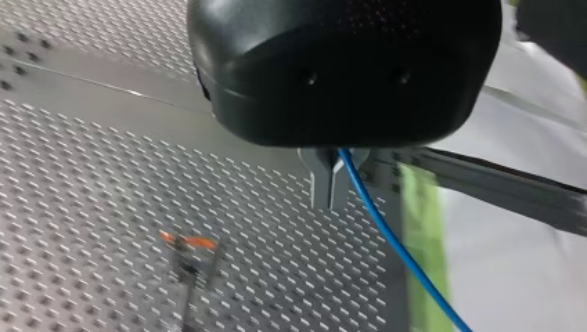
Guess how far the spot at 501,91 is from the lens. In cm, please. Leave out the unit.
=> 77.7
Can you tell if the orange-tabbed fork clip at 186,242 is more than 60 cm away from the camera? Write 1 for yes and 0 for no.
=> 0
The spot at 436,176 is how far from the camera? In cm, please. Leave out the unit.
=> 59.4
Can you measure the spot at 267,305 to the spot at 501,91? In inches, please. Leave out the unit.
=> 24.1
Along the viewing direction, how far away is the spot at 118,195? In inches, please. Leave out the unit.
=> 17.6
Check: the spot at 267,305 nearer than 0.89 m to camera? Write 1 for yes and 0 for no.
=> 1
